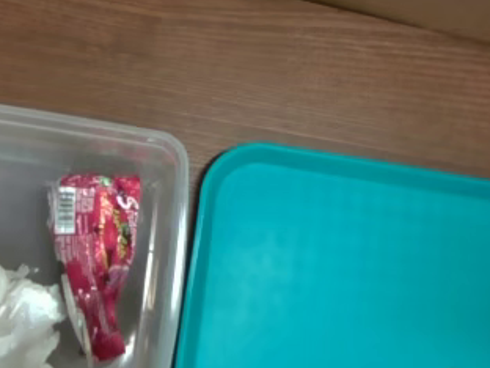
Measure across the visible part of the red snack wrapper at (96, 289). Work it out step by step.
True size ≈ 12.9 cm
Edges: (96, 175), (96, 359)
Apparent size = 359 - 175 = 184 px
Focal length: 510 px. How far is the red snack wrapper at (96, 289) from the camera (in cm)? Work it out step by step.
Depth = focal length × true size / apparent size = 510 × 12.9 / 184 = 35.8 cm
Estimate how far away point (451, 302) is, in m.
0.43
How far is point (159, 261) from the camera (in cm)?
39.2
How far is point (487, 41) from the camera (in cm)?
46.1
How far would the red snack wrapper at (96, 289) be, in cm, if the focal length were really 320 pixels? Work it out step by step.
Depth = focal length × true size / apparent size = 320 × 12.9 / 184 = 22.4 cm
